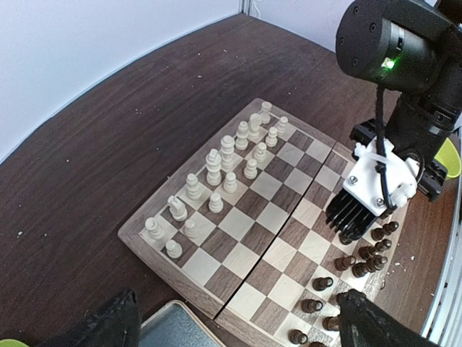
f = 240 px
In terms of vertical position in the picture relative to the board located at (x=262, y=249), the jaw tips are further down.
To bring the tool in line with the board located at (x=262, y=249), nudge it right.
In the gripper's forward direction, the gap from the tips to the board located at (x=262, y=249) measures 13.8 cm.
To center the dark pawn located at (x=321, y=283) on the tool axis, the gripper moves 8.2 cm to the right and 9.8 cm down.
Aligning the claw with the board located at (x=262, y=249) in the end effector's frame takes 2.4 cm to the right and 8.5 cm down.
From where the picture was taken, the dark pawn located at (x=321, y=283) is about 21.9 cm away.
